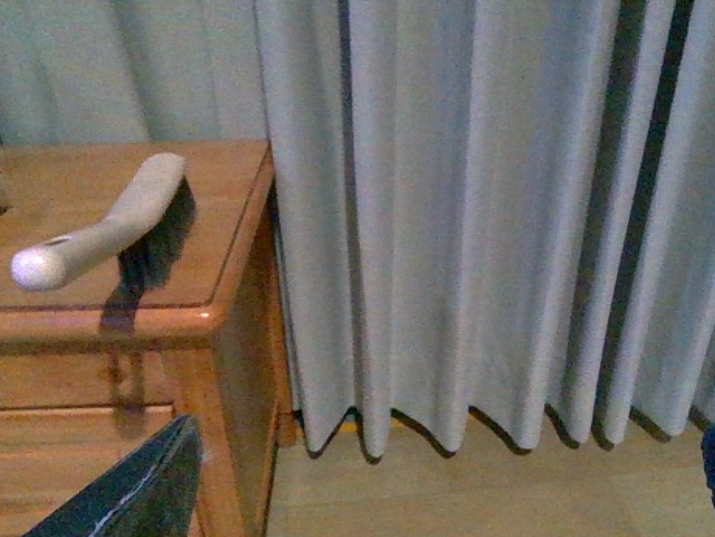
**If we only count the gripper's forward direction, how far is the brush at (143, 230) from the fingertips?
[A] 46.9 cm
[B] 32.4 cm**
B

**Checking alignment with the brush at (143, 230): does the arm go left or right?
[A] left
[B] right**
A

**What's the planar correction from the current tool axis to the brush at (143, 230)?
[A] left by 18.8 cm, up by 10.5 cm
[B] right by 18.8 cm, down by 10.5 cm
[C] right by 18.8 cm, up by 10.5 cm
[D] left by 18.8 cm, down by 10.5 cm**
D

